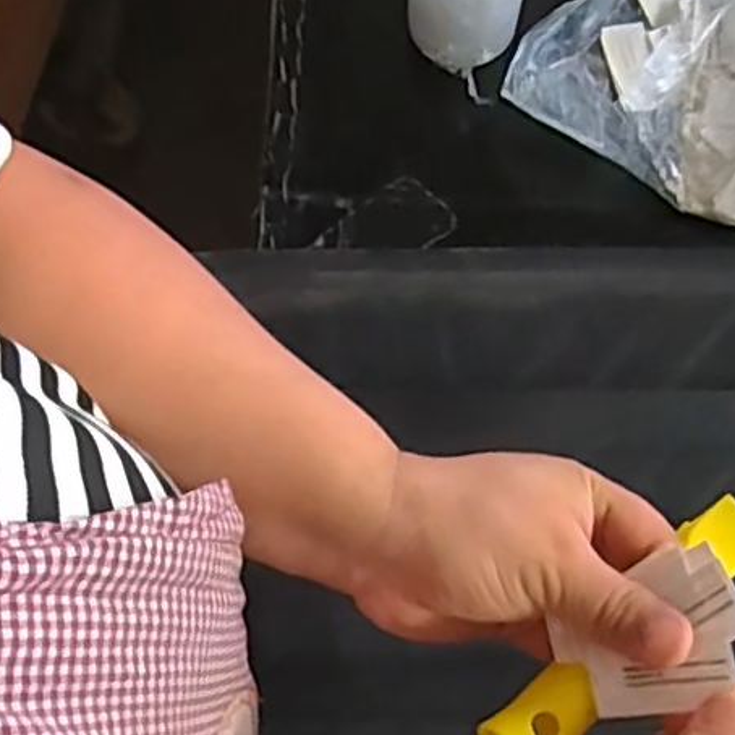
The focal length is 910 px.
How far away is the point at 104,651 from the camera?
231mm

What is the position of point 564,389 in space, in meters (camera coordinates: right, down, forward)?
(0.103, 0.012, 0.474)

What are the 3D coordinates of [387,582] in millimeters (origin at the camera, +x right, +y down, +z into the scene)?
(7, 76, 317)

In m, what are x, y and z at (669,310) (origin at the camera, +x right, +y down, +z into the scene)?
(0.163, -0.031, 0.489)

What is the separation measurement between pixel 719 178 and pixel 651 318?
3.27 inches

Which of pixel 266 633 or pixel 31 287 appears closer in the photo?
pixel 31 287

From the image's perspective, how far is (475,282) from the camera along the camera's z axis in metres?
0.49

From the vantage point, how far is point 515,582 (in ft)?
0.99

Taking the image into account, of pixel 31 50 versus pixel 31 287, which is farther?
pixel 31 50

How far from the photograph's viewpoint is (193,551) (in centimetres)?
26.7

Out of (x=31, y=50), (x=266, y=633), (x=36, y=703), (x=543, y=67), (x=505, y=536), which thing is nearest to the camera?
(x=36, y=703)

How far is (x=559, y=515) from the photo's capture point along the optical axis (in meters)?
0.32

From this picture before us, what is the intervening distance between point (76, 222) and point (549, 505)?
198 millimetres

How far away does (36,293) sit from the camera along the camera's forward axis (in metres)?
0.32

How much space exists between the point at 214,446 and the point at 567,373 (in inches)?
8.85

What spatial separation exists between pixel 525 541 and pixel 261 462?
0.312 feet

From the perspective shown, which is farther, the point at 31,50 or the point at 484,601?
the point at 31,50

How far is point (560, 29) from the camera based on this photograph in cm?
50.3

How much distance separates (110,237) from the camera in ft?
1.11

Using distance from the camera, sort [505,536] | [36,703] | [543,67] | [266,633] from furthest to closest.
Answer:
[543,67], [266,633], [505,536], [36,703]

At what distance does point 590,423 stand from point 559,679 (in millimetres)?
184

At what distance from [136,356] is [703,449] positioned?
0.955 feet

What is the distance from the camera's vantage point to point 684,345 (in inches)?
18.96
